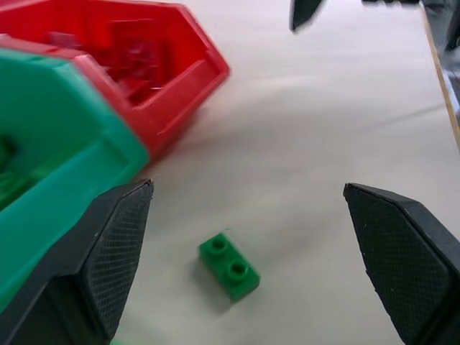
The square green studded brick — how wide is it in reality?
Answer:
16 mm.
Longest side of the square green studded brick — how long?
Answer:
31 mm.
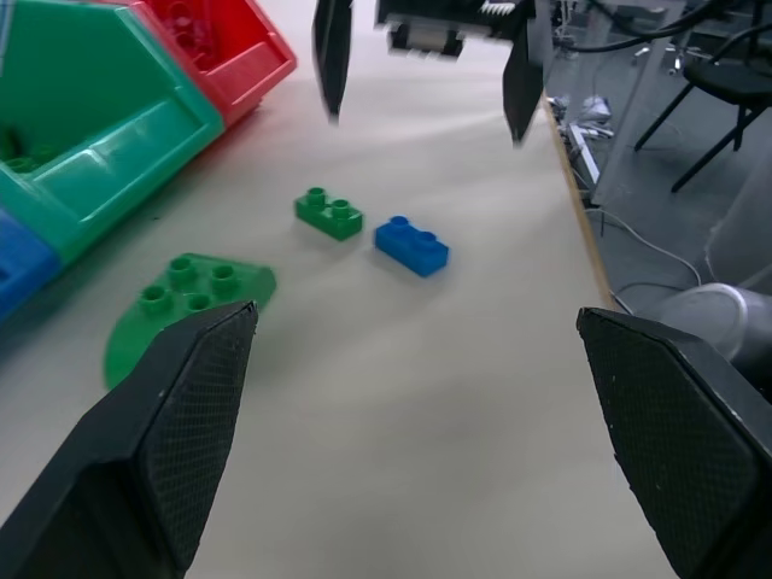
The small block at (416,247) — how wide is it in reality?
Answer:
16 mm.
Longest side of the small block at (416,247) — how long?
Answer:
34 mm.
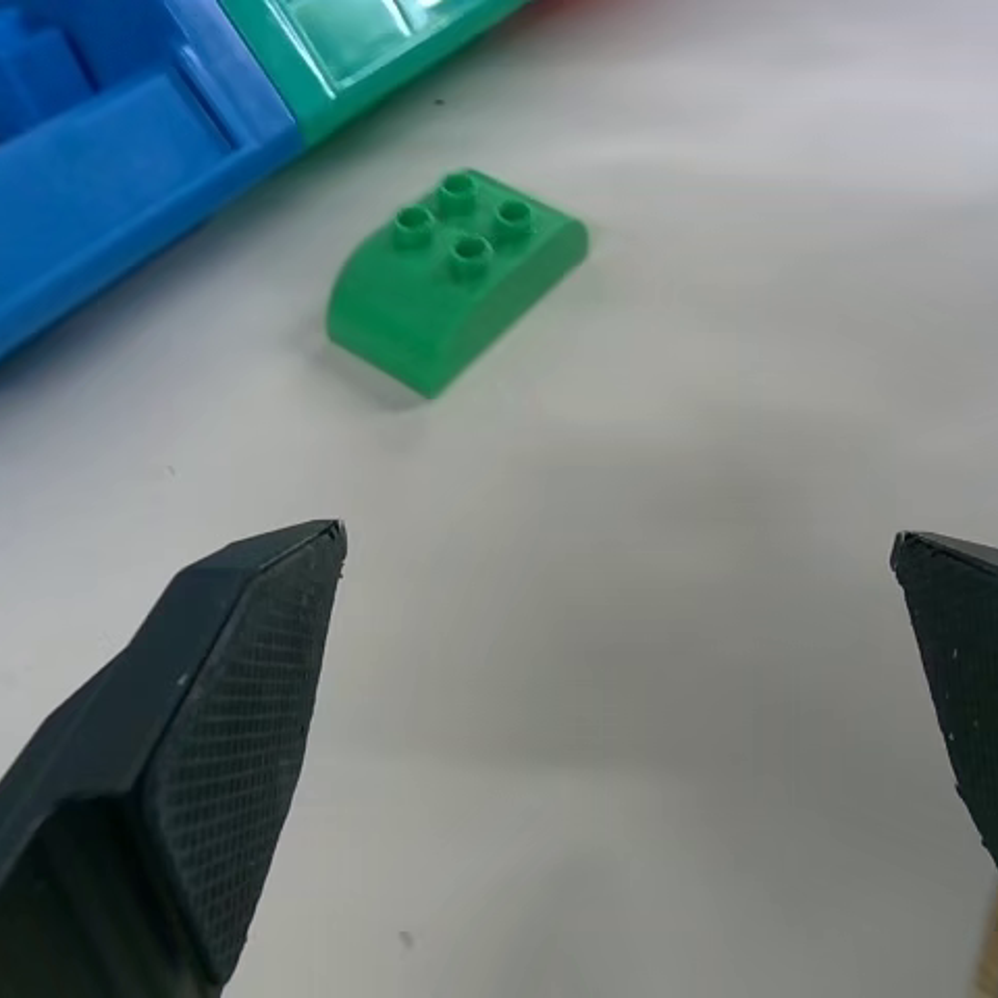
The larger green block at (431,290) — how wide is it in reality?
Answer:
34 mm.
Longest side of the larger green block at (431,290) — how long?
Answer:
52 mm.
